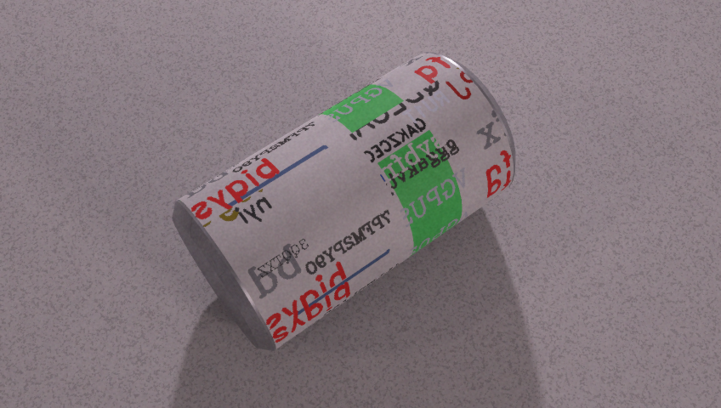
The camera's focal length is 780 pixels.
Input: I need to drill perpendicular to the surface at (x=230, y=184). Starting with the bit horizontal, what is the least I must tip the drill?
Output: 63 deg
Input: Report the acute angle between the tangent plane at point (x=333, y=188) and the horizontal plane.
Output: 17 deg
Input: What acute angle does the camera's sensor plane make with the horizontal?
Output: 29 deg
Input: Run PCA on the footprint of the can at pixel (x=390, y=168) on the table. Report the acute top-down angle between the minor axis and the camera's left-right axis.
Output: 55 deg
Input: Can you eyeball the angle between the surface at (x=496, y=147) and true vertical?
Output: 37 deg
